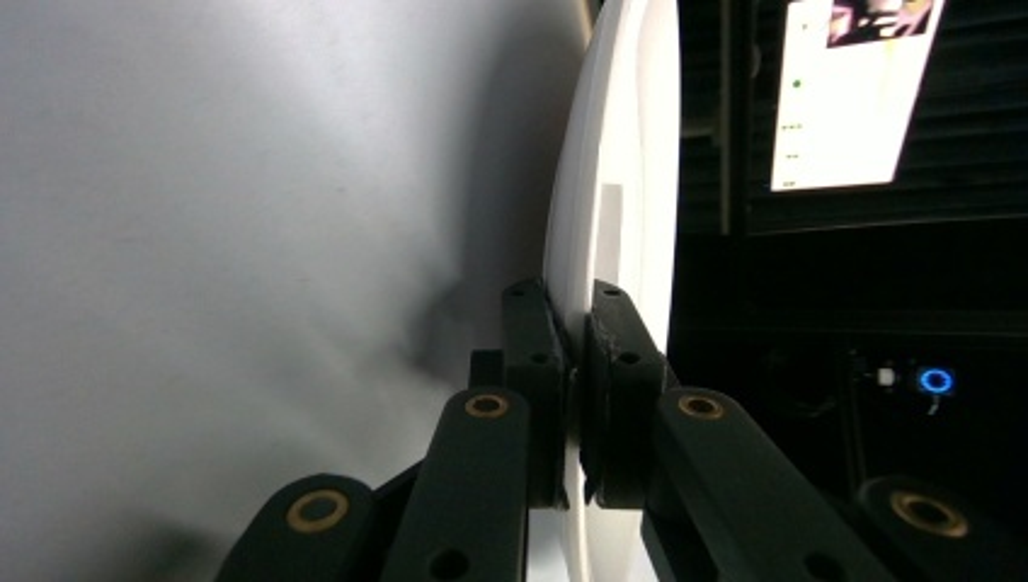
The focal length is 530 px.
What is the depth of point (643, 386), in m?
0.078
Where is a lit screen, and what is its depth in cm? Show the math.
Location: (849, 83)
Edge pixels: (778, 89), (916, 100)
Size in the image = √((916 − 778)² + (100 − 89)²) = 138 px
Physical size ≈ 33.9 cm
Distance = focal length × physical size / size in the image = 530 × 33.9 / 138 = 130.2 cm
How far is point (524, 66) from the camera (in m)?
0.153
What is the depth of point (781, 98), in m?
1.368
